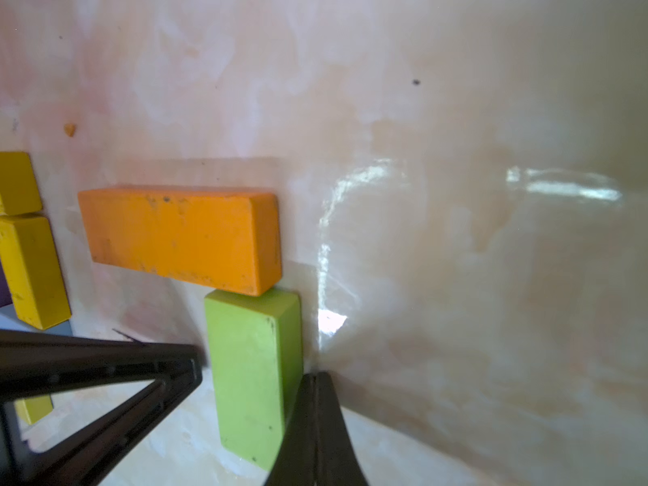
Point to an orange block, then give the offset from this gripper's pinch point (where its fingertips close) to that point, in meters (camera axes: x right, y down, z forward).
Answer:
[182,235], offset (-0.042, -0.051, -0.009)

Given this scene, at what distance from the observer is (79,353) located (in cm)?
8.7

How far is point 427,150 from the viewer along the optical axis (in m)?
0.069

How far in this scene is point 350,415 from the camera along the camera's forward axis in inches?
3.88

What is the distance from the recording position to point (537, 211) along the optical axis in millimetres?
65

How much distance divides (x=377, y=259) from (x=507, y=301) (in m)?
0.033

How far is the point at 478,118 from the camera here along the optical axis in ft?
0.211

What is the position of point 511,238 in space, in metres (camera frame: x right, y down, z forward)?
(0.045, -0.001, 0.068)

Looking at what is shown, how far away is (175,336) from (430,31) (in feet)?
0.471

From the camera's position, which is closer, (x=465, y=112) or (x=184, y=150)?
(x=465, y=112)

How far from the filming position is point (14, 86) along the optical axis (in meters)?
0.128

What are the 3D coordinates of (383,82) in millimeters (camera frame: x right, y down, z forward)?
(15, -38, 69)

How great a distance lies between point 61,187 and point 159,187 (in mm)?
75

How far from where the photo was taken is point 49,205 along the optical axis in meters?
0.141

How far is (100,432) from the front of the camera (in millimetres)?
92

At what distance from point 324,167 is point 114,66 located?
0.312 feet

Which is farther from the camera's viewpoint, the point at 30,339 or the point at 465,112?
the point at 30,339
